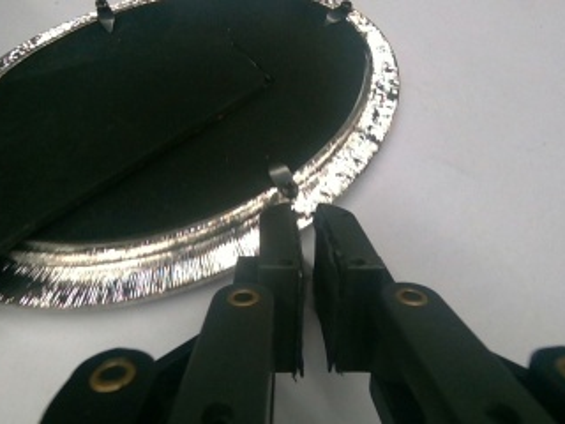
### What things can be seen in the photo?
An oval frame with a black back, a shiny rim and small metal clips, a black gripper, and a white surface are in view.

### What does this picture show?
A black two-fingered gripper is positioned next to the back of an oval, silver-rimmed frame lying on a white surface.

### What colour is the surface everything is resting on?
The surface is white.

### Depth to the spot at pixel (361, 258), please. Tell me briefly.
2.9 inches from the camera.

